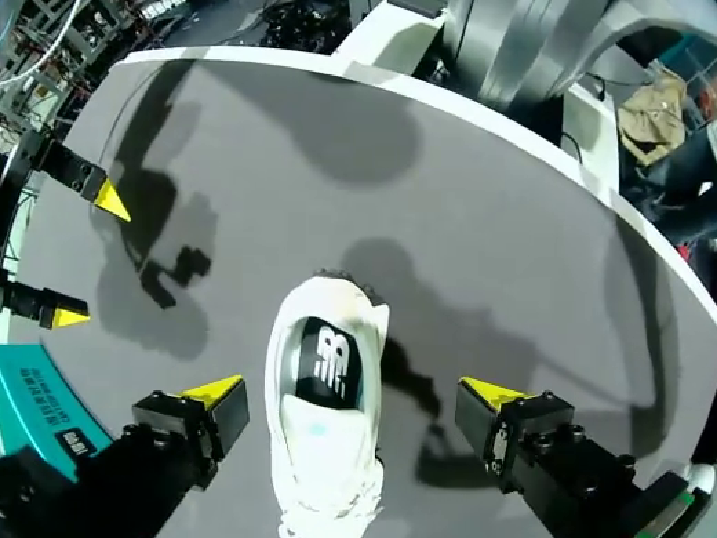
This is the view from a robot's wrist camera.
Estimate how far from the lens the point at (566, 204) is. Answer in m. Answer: 0.290 m.
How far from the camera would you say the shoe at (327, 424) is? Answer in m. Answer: 0.176 m.
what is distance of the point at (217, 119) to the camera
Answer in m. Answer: 0.328 m.
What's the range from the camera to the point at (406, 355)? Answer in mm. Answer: 272 mm.
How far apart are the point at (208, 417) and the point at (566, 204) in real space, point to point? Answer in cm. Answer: 39.3 cm.
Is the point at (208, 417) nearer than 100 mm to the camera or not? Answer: Yes.
